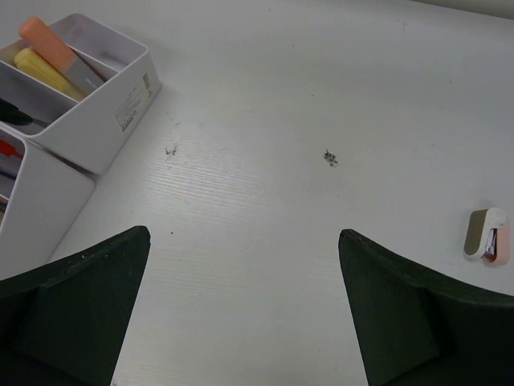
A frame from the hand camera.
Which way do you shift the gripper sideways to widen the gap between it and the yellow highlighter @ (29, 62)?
Right
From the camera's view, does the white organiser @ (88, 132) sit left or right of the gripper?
Left
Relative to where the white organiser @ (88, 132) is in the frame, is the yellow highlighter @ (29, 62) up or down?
Up
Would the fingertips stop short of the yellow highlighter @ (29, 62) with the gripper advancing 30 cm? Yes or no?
No
